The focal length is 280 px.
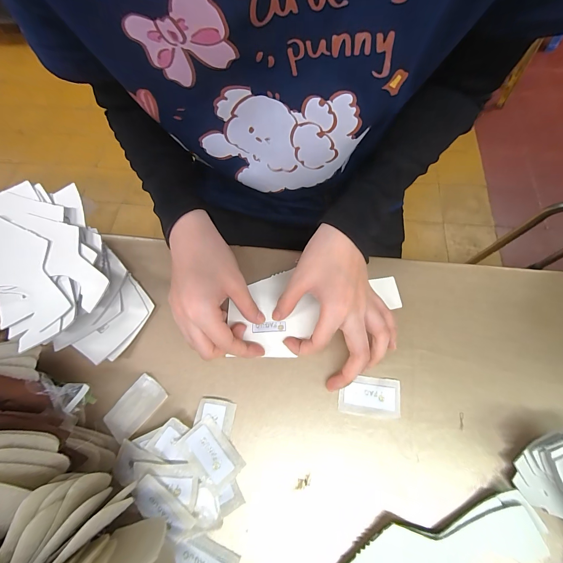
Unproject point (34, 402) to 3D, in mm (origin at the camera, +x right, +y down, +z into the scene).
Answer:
(-199, 98, 230)

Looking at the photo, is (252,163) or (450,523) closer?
(450,523)

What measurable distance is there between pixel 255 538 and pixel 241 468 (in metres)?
0.052

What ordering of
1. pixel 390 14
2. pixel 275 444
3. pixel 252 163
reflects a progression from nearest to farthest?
1. pixel 390 14
2. pixel 275 444
3. pixel 252 163

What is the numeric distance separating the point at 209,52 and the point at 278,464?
1.107 feet

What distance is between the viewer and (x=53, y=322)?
0.270 metres

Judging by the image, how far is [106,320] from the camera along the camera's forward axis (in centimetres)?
30.0

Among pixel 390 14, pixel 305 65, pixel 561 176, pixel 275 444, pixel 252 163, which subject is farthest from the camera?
pixel 561 176

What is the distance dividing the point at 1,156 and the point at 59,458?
173.0 cm

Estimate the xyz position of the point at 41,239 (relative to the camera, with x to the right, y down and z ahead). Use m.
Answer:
(-0.270, -0.048, 0.320)

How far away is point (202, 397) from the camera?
0.273 m

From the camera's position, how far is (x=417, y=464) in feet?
0.805

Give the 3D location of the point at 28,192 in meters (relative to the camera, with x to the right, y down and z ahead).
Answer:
(-0.313, -0.109, 0.352)

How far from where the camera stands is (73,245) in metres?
0.311

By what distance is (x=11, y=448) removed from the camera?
186 mm

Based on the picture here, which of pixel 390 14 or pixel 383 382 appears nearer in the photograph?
pixel 390 14

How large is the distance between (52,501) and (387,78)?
1.155 ft

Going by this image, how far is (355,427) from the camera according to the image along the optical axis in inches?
10.21

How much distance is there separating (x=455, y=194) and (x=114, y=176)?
1578 millimetres

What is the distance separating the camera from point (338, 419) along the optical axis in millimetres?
262

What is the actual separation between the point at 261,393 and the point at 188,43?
0.961ft

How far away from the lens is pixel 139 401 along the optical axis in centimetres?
27.4

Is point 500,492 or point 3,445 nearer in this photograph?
point 3,445
